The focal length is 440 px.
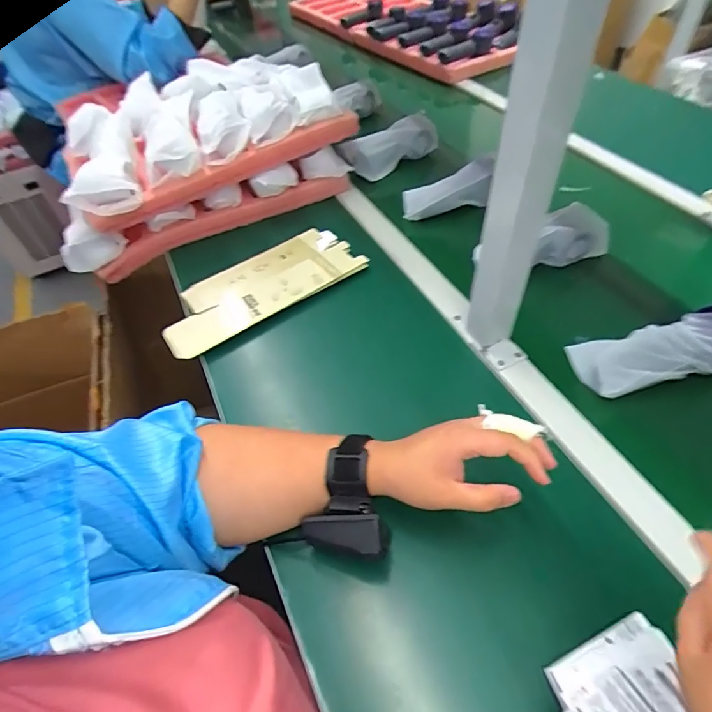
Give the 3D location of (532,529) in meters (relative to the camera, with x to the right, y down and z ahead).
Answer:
(0.159, 0.157, 0.396)

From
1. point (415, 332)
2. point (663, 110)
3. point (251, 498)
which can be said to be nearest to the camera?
point (251, 498)

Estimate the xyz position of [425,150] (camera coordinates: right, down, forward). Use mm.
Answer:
(130, -383, 820)

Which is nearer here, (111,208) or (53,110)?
(111,208)

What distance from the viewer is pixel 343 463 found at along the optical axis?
35.8 centimetres

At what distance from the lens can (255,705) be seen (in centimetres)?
25.2

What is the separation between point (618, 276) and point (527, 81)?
1.287 feet

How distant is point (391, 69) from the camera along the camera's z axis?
114.1 centimetres

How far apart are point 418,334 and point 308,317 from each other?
15.0cm

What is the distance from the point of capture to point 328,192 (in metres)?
0.75

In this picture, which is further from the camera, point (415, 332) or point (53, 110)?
point (53, 110)

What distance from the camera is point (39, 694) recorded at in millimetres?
186

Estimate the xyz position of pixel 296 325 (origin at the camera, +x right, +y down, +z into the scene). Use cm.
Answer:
(-7.9, -4.1, 58.5)

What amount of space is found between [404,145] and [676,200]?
44.8 cm

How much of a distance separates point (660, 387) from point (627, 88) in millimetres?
864

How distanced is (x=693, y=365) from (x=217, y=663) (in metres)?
0.51

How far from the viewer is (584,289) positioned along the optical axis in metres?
0.62

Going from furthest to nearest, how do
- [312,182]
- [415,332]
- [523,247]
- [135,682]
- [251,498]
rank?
1. [312,182]
2. [415,332]
3. [523,247]
4. [251,498]
5. [135,682]

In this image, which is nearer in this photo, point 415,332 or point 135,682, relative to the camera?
point 135,682

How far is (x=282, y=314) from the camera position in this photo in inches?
22.77

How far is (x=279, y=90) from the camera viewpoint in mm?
712

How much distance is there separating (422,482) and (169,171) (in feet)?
1.80

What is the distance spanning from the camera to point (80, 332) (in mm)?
926
